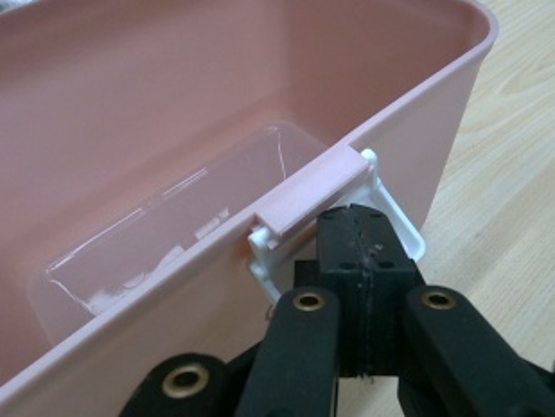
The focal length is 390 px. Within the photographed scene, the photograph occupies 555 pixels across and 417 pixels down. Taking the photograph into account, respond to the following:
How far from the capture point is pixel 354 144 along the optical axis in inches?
4.13

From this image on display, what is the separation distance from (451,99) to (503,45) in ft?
0.909

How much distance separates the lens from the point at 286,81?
272 millimetres

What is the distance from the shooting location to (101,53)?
0.204m

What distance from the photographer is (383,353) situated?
0.251 ft

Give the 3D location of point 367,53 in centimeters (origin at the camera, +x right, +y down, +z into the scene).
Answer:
(4.7, -8.1, 19.9)

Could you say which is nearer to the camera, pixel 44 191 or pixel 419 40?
pixel 419 40

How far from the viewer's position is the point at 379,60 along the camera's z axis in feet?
0.639

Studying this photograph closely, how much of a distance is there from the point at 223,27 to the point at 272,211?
0.183 meters

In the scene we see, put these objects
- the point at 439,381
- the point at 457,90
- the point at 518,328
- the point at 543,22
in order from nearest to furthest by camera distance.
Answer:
the point at 439,381
the point at 457,90
the point at 518,328
the point at 543,22

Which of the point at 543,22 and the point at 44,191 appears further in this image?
the point at 543,22

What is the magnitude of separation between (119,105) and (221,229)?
0.541 ft

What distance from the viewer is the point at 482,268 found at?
21.1 centimetres

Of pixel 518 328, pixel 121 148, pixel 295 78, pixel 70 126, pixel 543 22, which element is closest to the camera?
pixel 518 328

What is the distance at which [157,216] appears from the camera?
25.8cm

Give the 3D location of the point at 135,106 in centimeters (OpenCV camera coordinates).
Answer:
(-8.0, -5.8, 23.1)

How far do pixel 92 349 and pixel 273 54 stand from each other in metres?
0.222

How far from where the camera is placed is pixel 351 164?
100 mm

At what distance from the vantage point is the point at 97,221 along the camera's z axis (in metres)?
0.254

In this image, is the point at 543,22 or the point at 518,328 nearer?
the point at 518,328

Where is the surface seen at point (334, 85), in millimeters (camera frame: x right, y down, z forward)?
(35, -75, 236)

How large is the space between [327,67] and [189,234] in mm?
132

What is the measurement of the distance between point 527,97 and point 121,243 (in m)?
0.318
